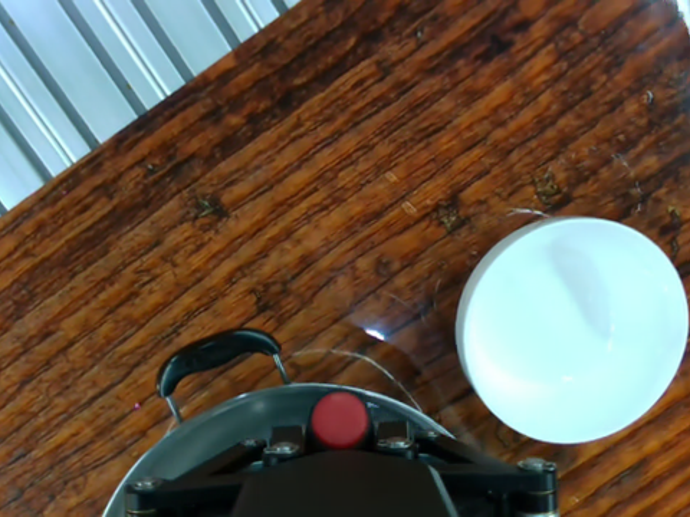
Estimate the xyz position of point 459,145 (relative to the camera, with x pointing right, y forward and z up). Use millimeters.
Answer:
(82, 465, 81)

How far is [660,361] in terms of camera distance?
0.441m

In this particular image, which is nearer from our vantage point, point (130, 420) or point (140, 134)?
point (140, 134)

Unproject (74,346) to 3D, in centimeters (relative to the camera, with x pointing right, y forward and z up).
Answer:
(-19.2, 46.1, -6.3)

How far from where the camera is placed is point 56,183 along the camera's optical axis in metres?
0.440

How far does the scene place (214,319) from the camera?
1.537ft

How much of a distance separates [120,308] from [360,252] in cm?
17.5

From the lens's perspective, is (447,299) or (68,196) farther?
(447,299)

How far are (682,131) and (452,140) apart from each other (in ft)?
0.565

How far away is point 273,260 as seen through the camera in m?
0.465

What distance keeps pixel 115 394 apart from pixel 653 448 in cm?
42.1

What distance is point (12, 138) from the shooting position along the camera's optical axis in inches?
17.14

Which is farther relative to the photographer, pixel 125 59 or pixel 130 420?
pixel 130 420

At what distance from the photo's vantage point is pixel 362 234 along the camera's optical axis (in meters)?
0.469

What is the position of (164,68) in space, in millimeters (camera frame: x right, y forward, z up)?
(-121, 438, 127)

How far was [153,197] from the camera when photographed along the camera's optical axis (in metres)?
0.450

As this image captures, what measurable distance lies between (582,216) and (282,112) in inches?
9.16

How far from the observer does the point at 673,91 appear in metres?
0.474

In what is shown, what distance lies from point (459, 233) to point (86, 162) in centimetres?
26.4

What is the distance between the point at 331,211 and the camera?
0.464 metres

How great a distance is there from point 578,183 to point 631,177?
4.1 centimetres
